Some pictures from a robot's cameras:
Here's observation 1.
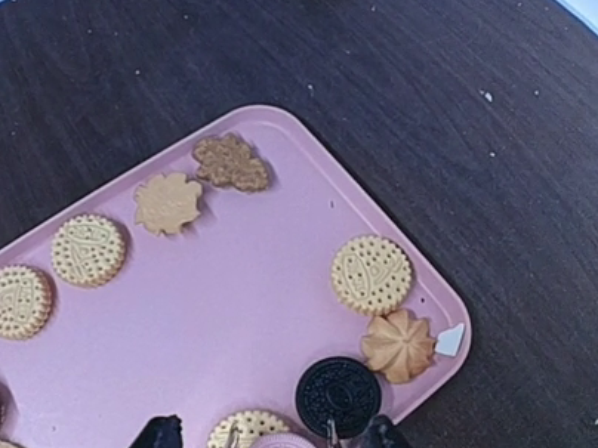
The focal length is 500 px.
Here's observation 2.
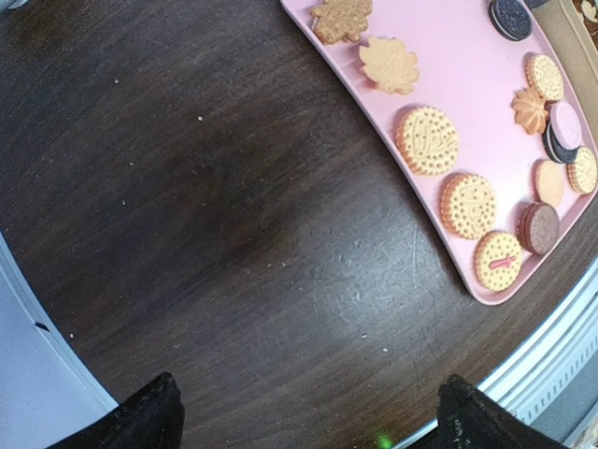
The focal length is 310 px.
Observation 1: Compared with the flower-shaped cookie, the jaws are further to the right in the image.
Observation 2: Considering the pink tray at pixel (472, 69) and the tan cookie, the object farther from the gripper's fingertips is the pink tray.
